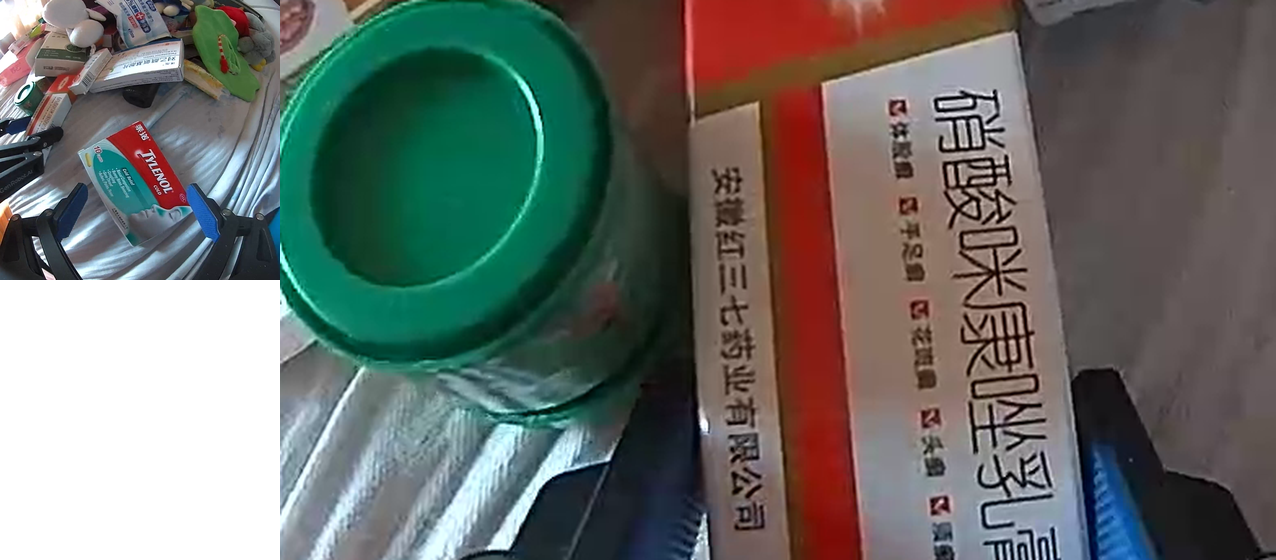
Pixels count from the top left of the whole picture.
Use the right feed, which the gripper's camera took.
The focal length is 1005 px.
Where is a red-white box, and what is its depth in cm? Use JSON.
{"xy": [881, 339], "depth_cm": 10.8}
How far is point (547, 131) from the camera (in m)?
0.095
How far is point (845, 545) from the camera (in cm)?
9.8
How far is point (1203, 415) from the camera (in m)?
0.117
